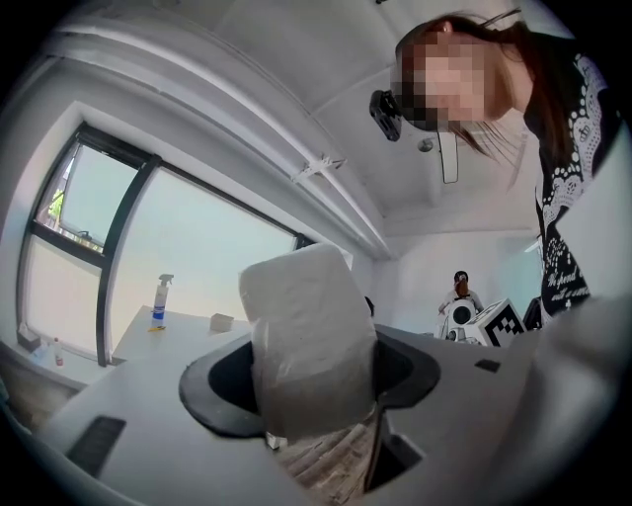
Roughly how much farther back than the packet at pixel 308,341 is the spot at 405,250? 2.52 meters
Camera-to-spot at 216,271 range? 1.18 meters
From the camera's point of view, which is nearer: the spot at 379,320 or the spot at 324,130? The spot at 324,130
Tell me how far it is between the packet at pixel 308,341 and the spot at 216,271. 1.40 meters
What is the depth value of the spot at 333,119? 1.61 meters
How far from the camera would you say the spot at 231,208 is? 1.30 meters
